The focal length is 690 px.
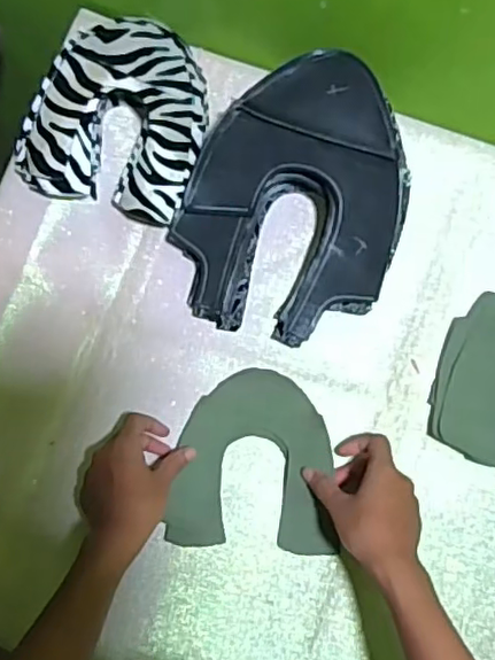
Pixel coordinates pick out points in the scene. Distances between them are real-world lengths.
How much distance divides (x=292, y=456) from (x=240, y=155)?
0.884 ft

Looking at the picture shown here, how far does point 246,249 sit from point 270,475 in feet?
0.695

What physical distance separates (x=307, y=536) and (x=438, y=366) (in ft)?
0.647

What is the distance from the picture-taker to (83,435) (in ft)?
2.109

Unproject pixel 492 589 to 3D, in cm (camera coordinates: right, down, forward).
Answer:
(21.5, 23.2, 60.8)

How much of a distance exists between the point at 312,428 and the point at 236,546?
12.9cm

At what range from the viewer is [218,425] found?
0.634 meters

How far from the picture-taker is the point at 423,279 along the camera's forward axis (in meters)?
0.673

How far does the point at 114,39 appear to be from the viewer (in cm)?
64.4

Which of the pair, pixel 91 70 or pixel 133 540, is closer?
pixel 133 540

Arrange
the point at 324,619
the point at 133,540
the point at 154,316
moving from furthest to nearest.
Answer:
1. the point at 154,316
2. the point at 324,619
3. the point at 133,540

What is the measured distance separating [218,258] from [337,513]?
0.254 metres

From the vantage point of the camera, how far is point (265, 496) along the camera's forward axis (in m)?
0.624

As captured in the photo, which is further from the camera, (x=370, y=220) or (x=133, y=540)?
(x=370, y=220)

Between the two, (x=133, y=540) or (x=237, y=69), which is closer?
(x=133, y=540)

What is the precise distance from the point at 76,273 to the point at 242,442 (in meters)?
0.230

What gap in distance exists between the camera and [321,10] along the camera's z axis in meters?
0.608

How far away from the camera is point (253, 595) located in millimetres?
608

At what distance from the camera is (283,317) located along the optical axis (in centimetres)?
64.9

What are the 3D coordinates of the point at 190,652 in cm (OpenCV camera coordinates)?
(-5.2, 29.3, 59.7)

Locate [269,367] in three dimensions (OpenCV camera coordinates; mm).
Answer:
(19, 38, 646)

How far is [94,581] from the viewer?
1.583 ft

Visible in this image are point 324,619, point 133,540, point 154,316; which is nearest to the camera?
point 133,540
